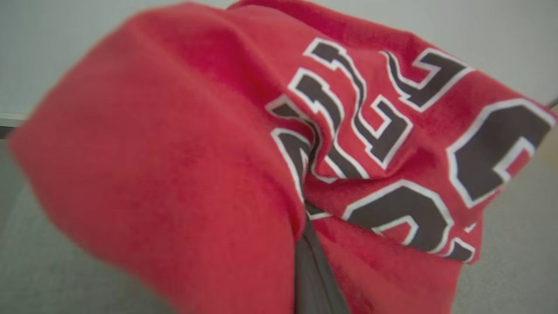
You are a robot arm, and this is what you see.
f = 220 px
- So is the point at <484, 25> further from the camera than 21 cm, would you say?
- yes
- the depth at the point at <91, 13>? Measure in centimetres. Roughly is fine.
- The camera is 28 cm from the point at <91, 13>.
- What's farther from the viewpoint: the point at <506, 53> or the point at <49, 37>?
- The point at <506, 53> is more distant.
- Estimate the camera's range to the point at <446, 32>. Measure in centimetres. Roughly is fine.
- Its depth is about 37 cm.
